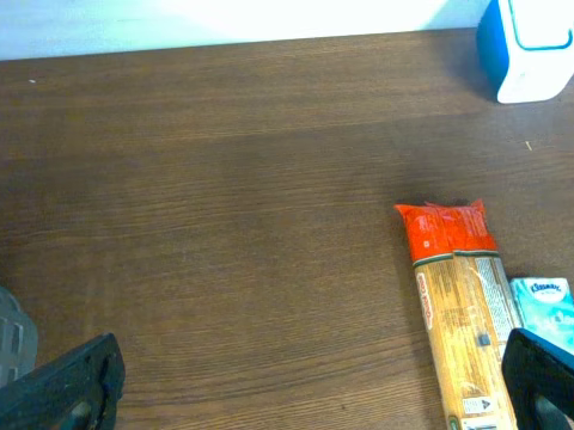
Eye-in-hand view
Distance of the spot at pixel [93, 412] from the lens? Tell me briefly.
Depth: 8.8 cm.
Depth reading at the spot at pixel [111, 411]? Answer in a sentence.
I'd estimate 9.6 cm.
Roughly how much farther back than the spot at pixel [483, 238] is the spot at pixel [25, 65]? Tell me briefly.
13.8 cm farther.
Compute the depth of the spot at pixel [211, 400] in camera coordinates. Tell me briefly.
Depth: 33.1 cm.
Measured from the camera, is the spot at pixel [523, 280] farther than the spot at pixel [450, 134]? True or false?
False
